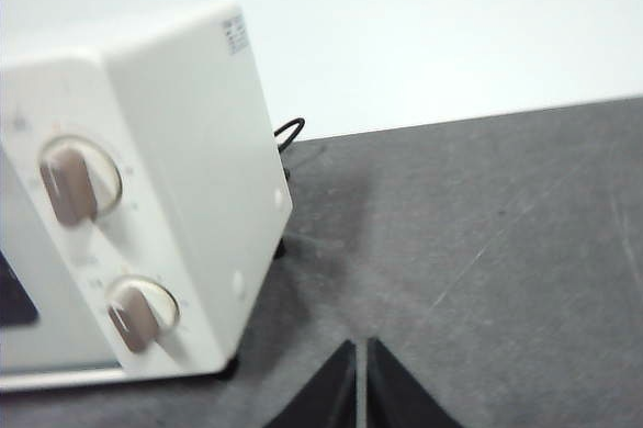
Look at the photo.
distance from fingertips to the knobs at (70, 182): 6.5 in
